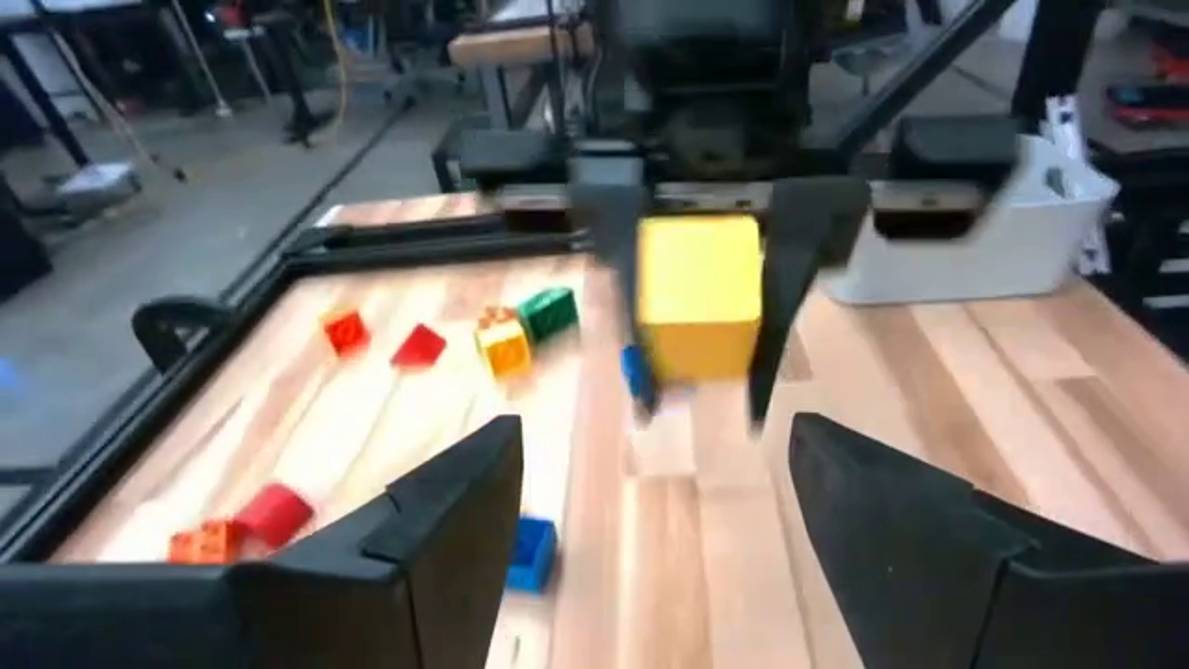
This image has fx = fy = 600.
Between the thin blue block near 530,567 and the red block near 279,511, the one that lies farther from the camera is the red block.
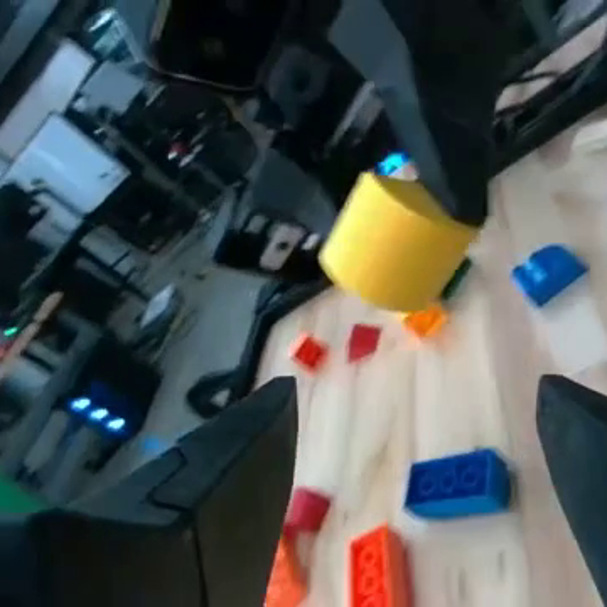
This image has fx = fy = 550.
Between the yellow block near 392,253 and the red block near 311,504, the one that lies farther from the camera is the red block.
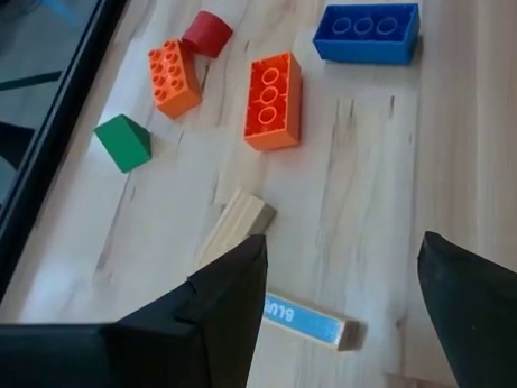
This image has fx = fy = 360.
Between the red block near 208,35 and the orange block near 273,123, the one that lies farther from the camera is the red block.
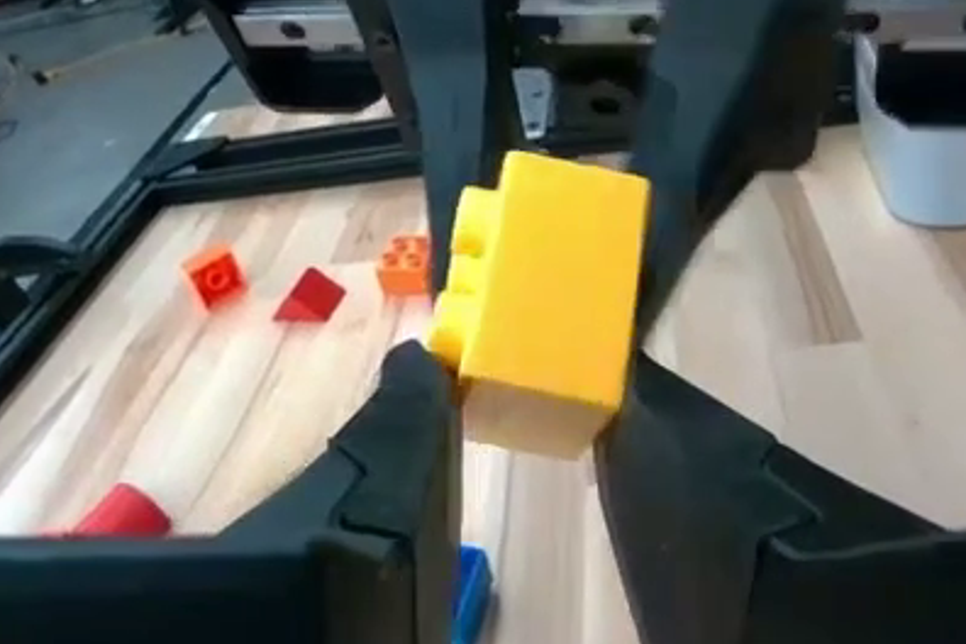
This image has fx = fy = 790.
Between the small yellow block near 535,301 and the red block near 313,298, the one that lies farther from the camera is the red block.
